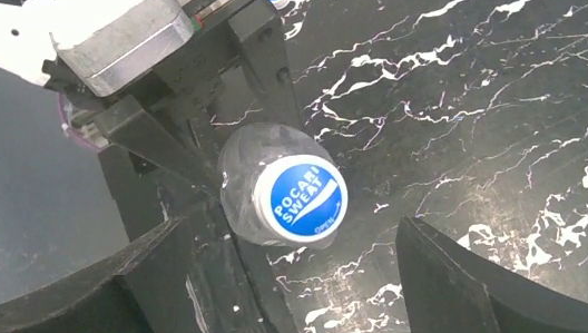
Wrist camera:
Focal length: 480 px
Does the spot at pixel column 433, row 168 sit beyond the 0.82 metres mark from the camera? (yes/no)
No
the depth at the spot at pixel column 365, row 137 (metres)?
0.509
depth from camera for the spot at pixel column 194, row 212
I need it in metres.
0.555
